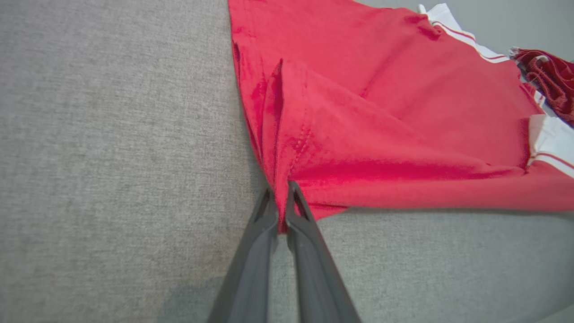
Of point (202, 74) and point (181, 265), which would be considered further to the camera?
point (202, 74)

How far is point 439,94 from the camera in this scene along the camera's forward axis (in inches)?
8.41

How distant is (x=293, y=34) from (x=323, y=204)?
0.141 metres

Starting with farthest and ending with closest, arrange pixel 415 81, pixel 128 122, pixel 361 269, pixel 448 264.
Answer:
pixel 415 81
pixel 448 264
pixel 361 269
pixel 128 122

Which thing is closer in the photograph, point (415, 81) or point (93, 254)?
point (93, 254)

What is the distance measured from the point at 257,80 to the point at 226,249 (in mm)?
103

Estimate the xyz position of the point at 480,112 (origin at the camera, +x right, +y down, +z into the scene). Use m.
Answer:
(0.207, -0.064, 0.229)

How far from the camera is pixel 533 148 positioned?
22.6 cm

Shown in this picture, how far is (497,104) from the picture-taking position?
0.812 ft

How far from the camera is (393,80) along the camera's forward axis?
0.198 m

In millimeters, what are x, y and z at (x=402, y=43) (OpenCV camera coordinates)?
(117, -133, 221)

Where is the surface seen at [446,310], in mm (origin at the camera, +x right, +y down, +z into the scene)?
(104, 91, 140)

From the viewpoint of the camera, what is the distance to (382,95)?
0.185m

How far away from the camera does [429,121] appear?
0.636 feet

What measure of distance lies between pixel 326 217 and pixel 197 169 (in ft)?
0.256

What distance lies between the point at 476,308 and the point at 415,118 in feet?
0.494

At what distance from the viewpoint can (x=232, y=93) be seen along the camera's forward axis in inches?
5.37

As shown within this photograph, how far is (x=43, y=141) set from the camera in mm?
96

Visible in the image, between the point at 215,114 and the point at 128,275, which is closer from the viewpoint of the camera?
the point at 128,275

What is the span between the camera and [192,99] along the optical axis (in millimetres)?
126

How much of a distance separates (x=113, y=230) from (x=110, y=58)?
9.7 centimetres

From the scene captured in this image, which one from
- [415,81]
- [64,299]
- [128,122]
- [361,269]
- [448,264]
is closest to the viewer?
[64,299]

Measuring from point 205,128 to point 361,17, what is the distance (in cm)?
20.4
